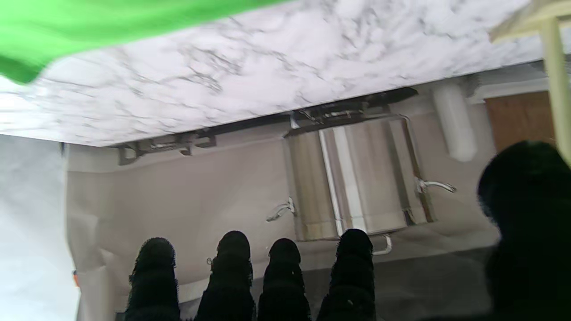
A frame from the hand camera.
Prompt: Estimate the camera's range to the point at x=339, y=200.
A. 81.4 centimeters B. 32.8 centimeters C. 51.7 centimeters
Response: C

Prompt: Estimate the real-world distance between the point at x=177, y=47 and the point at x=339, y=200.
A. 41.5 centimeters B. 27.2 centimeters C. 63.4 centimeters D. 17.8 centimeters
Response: A

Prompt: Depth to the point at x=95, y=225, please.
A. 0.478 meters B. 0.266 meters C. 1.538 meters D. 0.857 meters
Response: A

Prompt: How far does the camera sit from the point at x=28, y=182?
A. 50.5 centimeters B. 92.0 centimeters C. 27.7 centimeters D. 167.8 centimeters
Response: D

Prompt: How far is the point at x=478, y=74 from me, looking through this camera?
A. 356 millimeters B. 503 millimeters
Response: B

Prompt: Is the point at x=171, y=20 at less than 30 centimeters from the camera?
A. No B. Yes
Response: B

